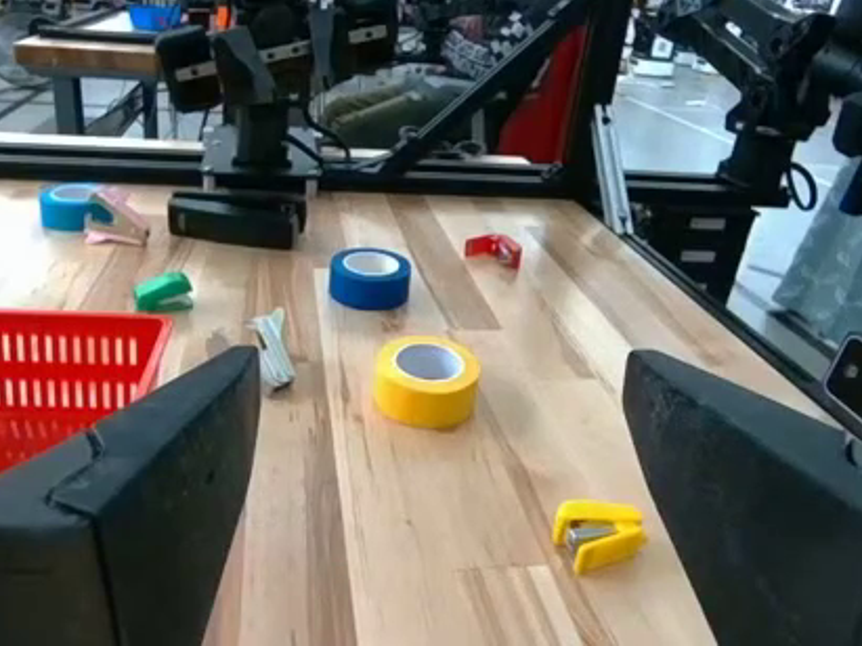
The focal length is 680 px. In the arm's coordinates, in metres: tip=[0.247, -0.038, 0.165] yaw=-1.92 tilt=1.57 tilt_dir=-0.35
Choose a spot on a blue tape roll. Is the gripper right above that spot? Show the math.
Blue tape roll: pixel (370, 271)
Spot straight below the gripper: below the picture
Gap right in the picture ≈ -0.015 m
Gap up in the picture ≈ 0.395 m
Picture right, in the arm's axes = (cos(yaw), sin(yaw)) = (cos(-1.92), sin(-1.92)) = (-0.342, -0.940)
Picture up, in the arm's axes = (-sin(yaw), cos(yaw)) = (0.940, -0.342)
Move = gap right * picture right + gap up * picture up = -0.015 * (-0.342, -0.940) + 0.395 * (0.940, -0.342) = (0.376, -0.121) m
Goal = tip + move = (0.247, -0.038) + (0.376, -0.121) = (0.623, -0.159) m
Length of the move = sqrt(0.376^2 + (-0.121)^2) = 0.395 m
Lined up (within 0.02 m)? 0.395 >= 0.02, so no
